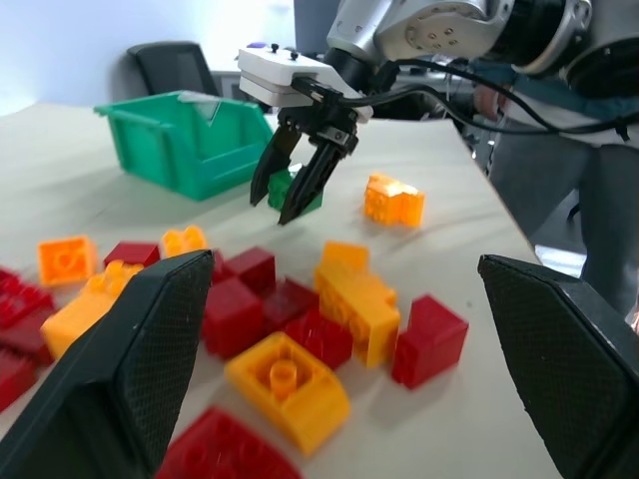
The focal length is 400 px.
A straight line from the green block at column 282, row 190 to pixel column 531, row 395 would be 28.1 centimeters long.
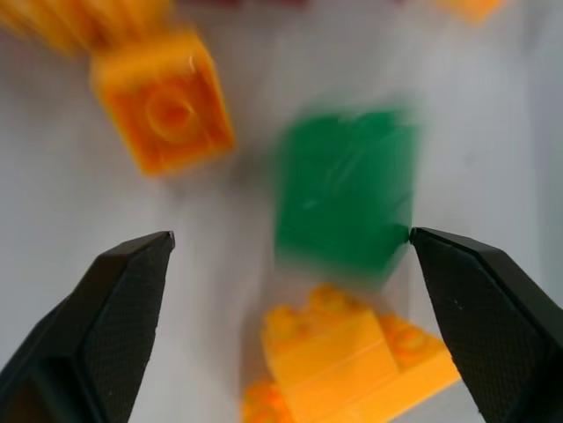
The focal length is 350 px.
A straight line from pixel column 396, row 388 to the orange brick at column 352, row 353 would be 1.7 centimeters long.
